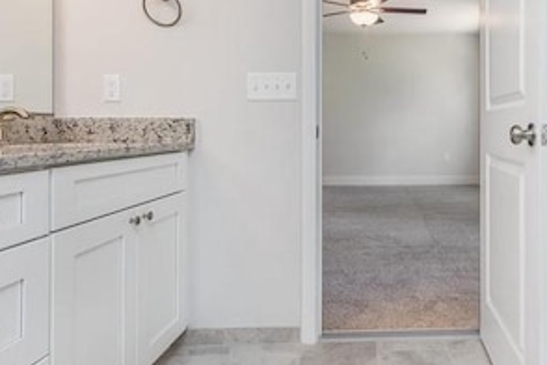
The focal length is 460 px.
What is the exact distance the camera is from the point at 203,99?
2.05m

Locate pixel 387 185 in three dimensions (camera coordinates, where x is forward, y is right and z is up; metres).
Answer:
(7.26, 1.89, -0.04)

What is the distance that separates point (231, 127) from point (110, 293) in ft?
2.57

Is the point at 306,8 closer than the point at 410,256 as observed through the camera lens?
Yes

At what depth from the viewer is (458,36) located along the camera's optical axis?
22.4ft

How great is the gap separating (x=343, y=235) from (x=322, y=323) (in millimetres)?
1864

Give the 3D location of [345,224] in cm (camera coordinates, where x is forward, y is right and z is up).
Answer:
(443, 73, -39)

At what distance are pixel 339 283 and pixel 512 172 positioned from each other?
1559mm

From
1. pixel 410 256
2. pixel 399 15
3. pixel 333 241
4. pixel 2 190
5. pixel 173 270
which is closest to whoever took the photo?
pixel 2 190

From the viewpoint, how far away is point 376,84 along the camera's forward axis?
723 cm

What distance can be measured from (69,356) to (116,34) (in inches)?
50.0

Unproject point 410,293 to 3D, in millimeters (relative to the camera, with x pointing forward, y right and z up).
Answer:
(2439, 756, -599)

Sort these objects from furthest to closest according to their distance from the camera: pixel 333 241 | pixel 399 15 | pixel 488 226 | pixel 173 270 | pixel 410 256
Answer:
pixel 399 15
pixel 333 241
pixel 410 256
pixel 173 270
pixel 488 226

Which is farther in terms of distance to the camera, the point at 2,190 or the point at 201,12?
the point at 201,12

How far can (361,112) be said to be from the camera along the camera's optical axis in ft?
24.0

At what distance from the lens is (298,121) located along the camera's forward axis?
195cm

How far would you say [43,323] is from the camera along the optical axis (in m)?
1.31

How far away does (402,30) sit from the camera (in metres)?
6.82

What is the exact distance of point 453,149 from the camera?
279 inches

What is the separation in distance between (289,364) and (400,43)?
20.6 feet

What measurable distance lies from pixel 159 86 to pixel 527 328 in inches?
65.8

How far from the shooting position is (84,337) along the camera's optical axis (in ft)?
4.80

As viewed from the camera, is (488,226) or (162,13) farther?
(162,13)
